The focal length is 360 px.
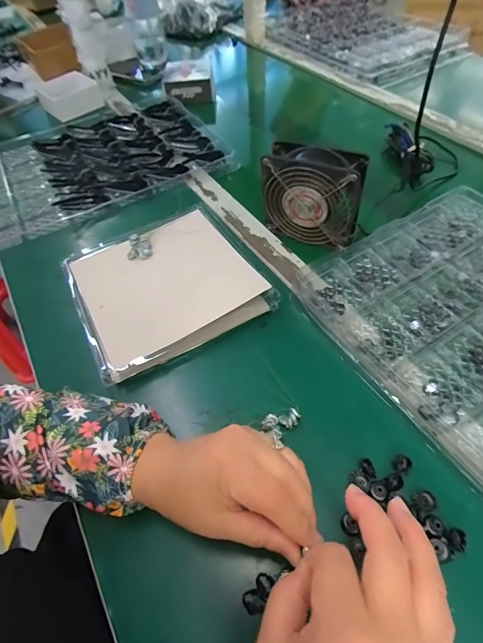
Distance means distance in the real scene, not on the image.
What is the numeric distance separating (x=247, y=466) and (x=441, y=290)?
1.085 ft

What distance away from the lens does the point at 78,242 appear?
55.0 centimetres

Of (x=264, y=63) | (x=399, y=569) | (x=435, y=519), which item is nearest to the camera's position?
(x=399, y=569)

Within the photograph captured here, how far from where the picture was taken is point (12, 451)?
0.920 feet

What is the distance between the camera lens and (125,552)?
0.300 m

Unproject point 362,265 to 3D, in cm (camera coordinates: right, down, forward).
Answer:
(14.8, -6.9, 44.0)

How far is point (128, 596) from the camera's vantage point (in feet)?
0.945

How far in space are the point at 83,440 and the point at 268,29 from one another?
4.041ft

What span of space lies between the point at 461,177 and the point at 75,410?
650 mm

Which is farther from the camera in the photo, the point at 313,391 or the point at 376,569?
the point at 313,391

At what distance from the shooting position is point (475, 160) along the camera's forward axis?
581 millimetres

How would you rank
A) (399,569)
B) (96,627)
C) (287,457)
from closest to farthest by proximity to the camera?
(399,569)
(287,457)
(96,627)

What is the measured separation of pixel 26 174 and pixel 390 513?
76.4 centimetres

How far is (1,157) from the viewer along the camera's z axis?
27.37 inches

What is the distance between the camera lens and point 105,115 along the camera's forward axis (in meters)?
0.745

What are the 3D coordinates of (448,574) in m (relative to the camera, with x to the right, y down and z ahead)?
(0.156, 0.190, 0.270)

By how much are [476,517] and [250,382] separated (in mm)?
220

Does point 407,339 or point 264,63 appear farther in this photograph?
point 264,63

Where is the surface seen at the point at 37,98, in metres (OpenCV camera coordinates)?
(-0.481, -0.526, 0.847)

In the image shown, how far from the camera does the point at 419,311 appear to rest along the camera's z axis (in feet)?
1.290

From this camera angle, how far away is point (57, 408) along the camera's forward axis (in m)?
0.298

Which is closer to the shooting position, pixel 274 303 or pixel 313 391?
pixel 313 391

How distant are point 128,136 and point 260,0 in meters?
0.643
